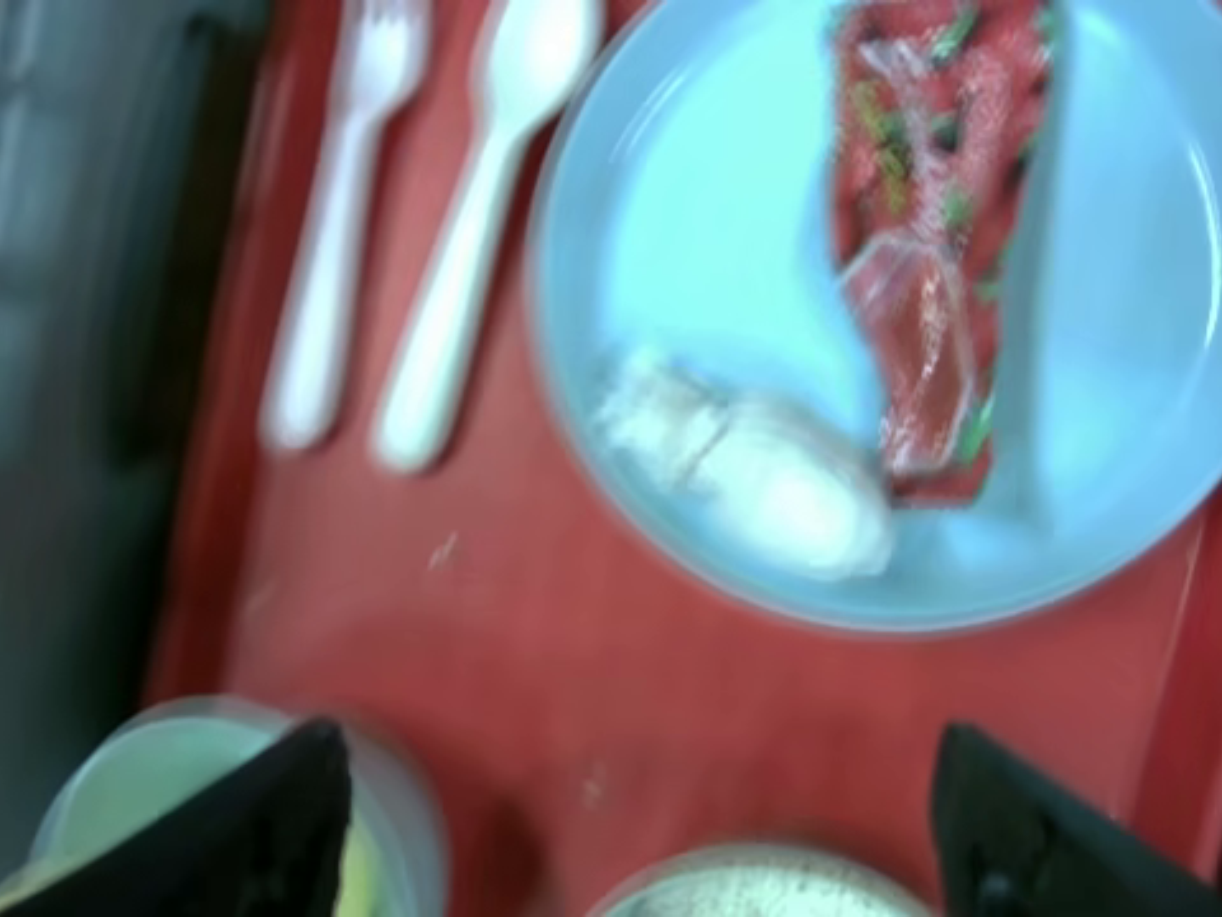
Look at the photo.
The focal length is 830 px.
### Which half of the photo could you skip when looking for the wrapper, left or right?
left

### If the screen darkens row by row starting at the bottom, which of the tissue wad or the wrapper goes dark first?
the tissue wad

